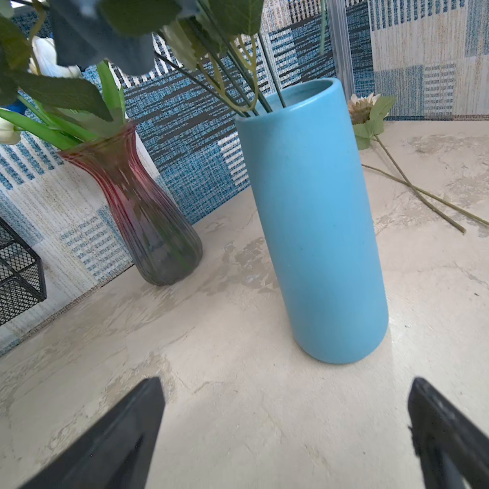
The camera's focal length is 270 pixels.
- From the camera's view, which side of the gripper is the stem at (410,186) on, left or right?
- right
- If you pull the stem at (410,186) toward the centre of the photo, on which side of it are you, right or left?
- left
- If the gripper always grabs whichever remaining object is closest to the camera, would it grab the tall blue vase at (299,148) later than the stem at (410,186)?
- no
